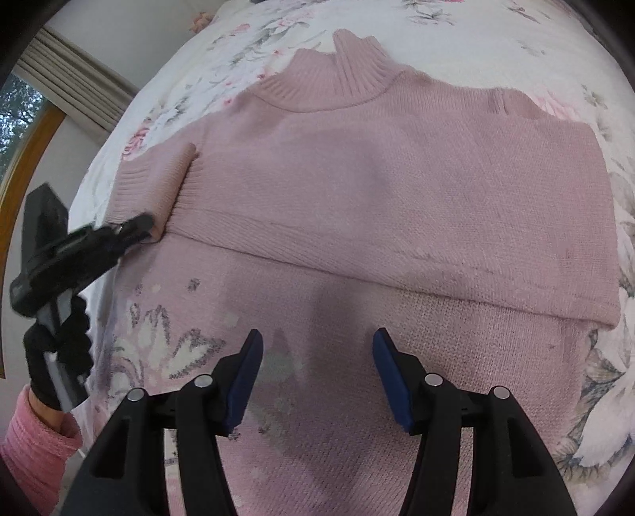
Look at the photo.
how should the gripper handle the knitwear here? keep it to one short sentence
Pinch it gently by a thick edge and move slowly so the knit doesn't stretch or snag.
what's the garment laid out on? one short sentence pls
It's lying on white fabric with a floral print, which looks like bedding.
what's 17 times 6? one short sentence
17 times 6 is 102.
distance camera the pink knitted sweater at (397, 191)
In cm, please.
14.2 cm.
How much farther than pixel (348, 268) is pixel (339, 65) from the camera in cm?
6.1 cm.
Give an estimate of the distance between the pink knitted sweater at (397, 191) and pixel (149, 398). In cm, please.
16.6 cm.
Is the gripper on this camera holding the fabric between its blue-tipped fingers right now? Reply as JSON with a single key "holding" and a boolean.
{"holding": false}
